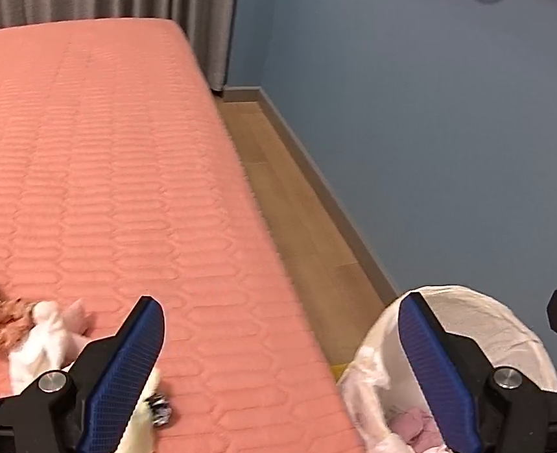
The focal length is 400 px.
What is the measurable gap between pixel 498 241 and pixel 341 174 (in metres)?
0.614

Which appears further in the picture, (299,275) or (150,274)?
(299,275)

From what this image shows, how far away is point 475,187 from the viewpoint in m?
0.738

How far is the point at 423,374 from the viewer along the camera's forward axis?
9.4 centimetres

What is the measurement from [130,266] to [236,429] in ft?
0.666

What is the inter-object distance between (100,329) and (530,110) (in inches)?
28.49

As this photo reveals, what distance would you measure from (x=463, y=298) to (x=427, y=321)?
1.279 ft

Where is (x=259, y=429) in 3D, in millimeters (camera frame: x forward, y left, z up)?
(305, 16, -172)

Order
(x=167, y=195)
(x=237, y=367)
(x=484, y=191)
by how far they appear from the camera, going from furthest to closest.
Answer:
(x=484, y=191)
(x=167, y=195)
(x=237, y=367)

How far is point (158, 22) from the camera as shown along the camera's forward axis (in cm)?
103.7

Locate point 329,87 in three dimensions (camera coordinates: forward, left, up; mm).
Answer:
(1214, -165, 443)

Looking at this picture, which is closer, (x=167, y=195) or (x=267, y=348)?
(x=267, y=348)

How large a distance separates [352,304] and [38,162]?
2.744 ft

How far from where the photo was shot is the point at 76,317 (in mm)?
321

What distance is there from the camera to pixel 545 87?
54.1 centimetres

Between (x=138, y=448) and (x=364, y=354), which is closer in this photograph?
(x=138, y=448)

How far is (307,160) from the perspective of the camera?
1416 mm

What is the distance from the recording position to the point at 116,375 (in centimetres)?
8.1

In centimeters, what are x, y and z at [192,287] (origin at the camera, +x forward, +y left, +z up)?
(40.1, 8.8, -6.3)

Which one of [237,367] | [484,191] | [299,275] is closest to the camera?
[237,367]

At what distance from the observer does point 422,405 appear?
0.481 m

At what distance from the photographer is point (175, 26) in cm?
103.2

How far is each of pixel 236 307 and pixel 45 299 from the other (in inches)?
7.78
